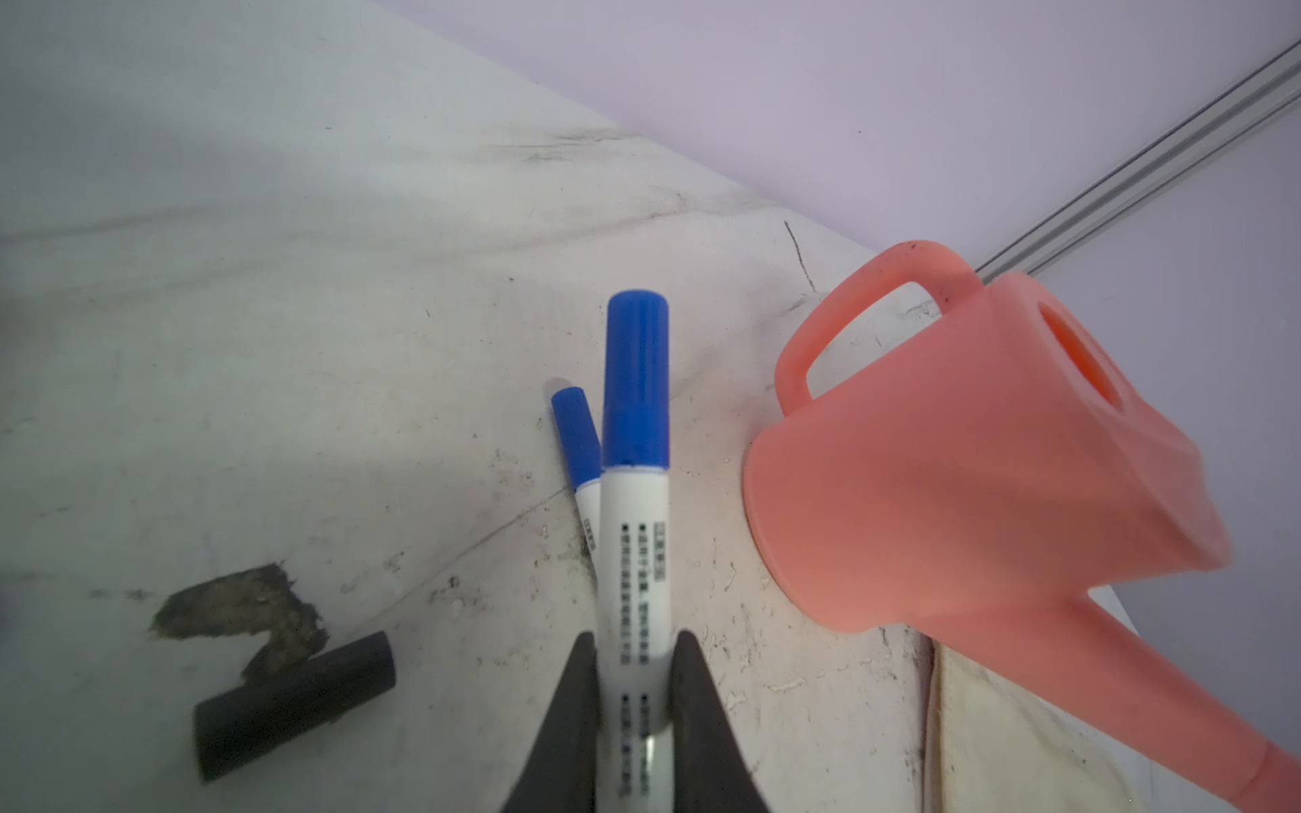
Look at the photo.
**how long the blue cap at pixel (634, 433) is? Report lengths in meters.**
0.033 m.

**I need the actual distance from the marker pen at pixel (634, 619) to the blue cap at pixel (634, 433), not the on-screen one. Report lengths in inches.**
1.2 in.

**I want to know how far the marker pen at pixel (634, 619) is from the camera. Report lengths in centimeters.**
7.9 cm.

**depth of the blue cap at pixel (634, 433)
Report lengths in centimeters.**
8.7 cm.

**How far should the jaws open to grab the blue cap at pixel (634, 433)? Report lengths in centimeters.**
1.2 cm.

